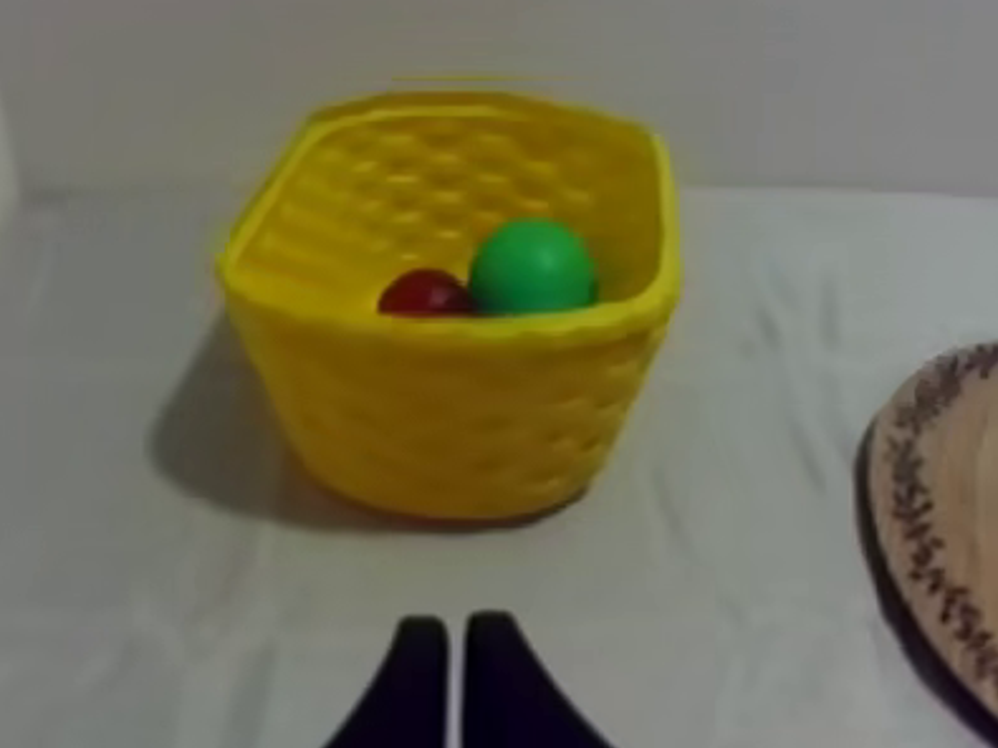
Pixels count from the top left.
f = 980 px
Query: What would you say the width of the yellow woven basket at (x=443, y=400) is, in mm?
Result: approximately 179 mm
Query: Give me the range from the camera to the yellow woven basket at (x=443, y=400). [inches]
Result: approximately 15.0 in
